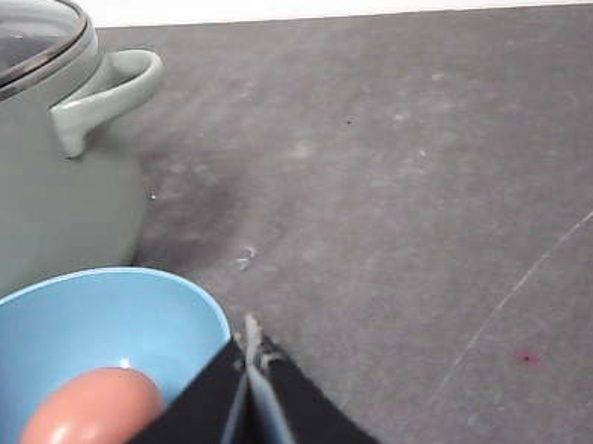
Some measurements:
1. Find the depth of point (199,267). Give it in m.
0.385 m
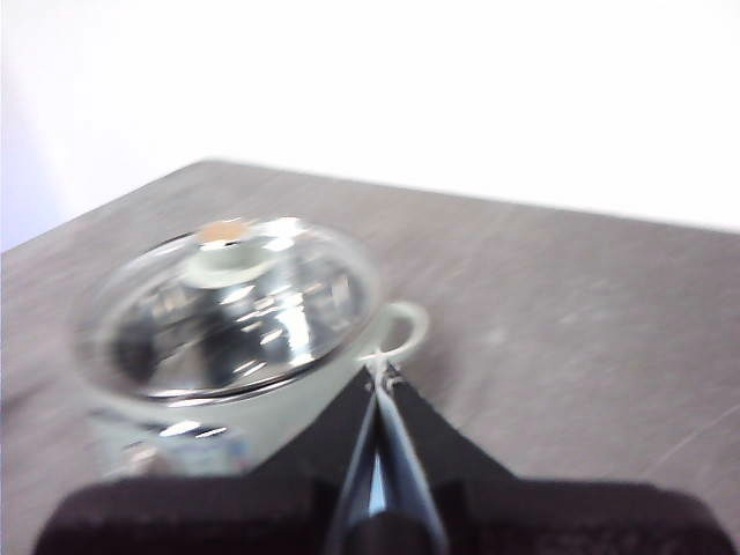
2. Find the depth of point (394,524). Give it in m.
0.099 m
